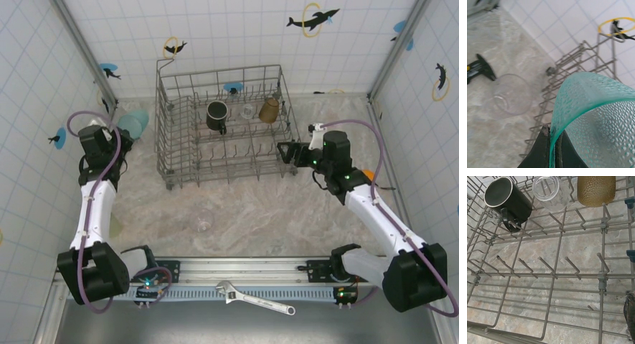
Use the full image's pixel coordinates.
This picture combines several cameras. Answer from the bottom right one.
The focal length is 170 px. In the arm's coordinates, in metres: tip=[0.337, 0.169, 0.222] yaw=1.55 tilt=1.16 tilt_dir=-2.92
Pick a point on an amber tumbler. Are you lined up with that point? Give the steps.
Amber tumbler: at (596, 177)
Where the gripper would land if it went straight down: (612, 341)
Gap right in the image ~ 0.050 m, ignoring height (the point only appears left of the landing spot because of the viewpoint)
Gap up in the image ~ 0.222 m
Image right, in the arm's axes = (cos(yaw), sin(yaw)) = (cos(1.55), sin(1.55)) = (0.021, 1.000)
Image up, in the arm's axes = (-sin(yaw), cos(yaw)) = (-1.000, 0.021)
Move = gap right * image right + gap up * image up = 0.050 * (0.021, 1.000) + 0.222 * (-1.000, 0.021) = (-0.221, 0.055) m
New position = tip + move = (0.337, 0.169) + (-0.221, 0.055) = (0.116, 0.224) m
Length of the move = sqrt((-0.221)**2 + 0.055**2) = 0.228 m
Lined up (within 0.02 m)? 0.228 >= 0.02, so no
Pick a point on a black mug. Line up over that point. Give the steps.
Black mug: at (507, 198)
Where the gripper would land if it went straight down: (612, 341)
Gap right in the image ~ -0.129 m
Gap up in the image ~ 0.258 m
Image right, in the arm's axes = (cos(yaw), sin(yaw)) = (cos(1.55), sin(1.55)) = (0.021, 1.000)
Image up, in the arm's axes = (-sin(yaw), cos(yaw)) = (-1.000, 0.021)
Move = gap right * image right + gap up * image up = -0.129 * (0.021, 1.000) + 0.258 * (-1.000, 0.021) = (-0.261, -0.124) m
New position = tip + move = (0.337, 0.169) + (-0.261, -0.124) = (0.076, 0.045) m
Length of the move = sqrt((-0.261)**2 + (-0.124)**2) = 0.289 m
Lined up before the move (within 0.02 m)? 0.289 >= 0.02, so no
